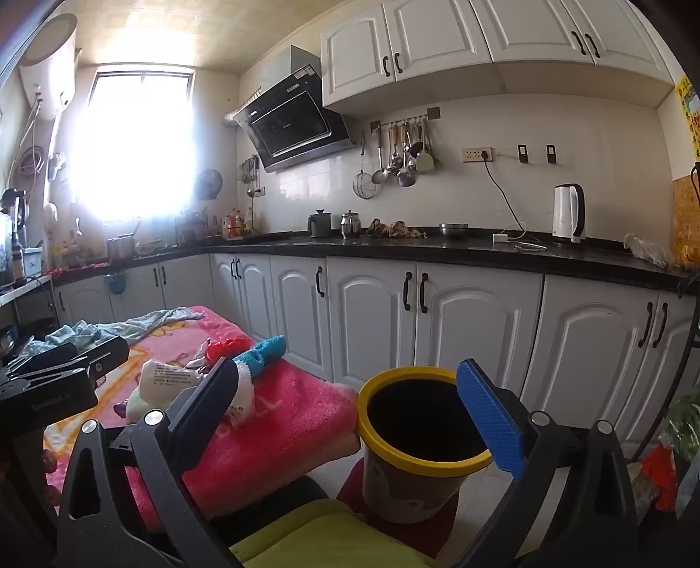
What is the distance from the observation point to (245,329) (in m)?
1.690

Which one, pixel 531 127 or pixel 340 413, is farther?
pixel 531 127

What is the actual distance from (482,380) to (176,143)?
9.277 feet

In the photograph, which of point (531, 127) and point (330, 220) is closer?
point (531, 127)

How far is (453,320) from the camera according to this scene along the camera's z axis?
0.775 metres

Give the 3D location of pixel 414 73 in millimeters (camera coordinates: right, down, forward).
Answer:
(287, -930, 866)

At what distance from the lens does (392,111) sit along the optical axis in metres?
1.284

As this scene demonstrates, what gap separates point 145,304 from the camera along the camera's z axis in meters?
1.452

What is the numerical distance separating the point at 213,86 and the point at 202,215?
1.503 m

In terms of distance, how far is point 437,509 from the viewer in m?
0.362

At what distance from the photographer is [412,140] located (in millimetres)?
1253

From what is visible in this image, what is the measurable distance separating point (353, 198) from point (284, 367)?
4.369 ft

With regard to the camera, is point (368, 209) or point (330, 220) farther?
point (330, 220)

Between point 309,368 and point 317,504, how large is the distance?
1.075 meters

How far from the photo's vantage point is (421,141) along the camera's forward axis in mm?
1200

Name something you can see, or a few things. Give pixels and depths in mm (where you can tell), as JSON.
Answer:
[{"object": "white kettle", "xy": [569, 214], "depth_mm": 724}, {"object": "yellow-rimmed bin", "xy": [420, 432], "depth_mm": 528}, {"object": "black counter", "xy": [481, 253], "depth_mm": 663}, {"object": "yellow-green cushion", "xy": [324, 538]}]

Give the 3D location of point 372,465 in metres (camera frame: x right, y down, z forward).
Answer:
(0.041, 0.299, 0.379)

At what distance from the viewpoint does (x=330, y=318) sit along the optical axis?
1.123 metres
